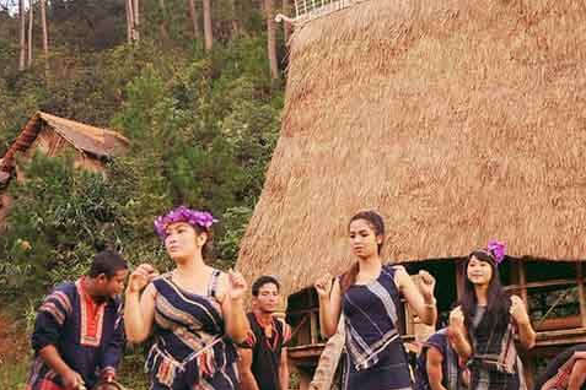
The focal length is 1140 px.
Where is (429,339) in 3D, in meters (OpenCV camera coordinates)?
(1.09, 1.15, 9.20)

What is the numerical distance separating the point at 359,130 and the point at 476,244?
385 cm

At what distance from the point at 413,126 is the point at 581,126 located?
2992mm

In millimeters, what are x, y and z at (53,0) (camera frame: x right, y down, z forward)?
(-12197, -9920, 57878)

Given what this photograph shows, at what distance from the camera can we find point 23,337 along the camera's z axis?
2582 centimetres

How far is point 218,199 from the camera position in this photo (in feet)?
88.1

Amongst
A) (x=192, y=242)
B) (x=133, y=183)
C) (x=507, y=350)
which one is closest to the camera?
(x=192, y=242)

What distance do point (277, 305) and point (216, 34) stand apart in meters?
35.3

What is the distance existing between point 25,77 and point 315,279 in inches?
1071

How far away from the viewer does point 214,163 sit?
2708 centimetres

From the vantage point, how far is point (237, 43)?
3812 centimetres

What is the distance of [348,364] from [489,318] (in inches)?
60.1

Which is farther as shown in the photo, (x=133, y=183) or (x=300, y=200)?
(x=133, y=183)

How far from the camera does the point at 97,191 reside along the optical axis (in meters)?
26.9

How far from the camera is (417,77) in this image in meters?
21.4

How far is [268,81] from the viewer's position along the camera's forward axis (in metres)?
35.0

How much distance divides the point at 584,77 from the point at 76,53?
29.1m

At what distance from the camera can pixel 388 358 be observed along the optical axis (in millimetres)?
6649

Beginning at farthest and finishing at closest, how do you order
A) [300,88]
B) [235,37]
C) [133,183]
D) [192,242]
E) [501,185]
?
[235,37] → [133,183] → [300,88] → [501,185] → [192,242]

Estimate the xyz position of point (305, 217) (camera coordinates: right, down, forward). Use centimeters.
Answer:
(22, 41, 2077)

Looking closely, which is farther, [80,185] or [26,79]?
[26,79]

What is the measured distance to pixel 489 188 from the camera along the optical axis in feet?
62.8

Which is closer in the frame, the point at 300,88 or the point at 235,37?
the point at 300,88
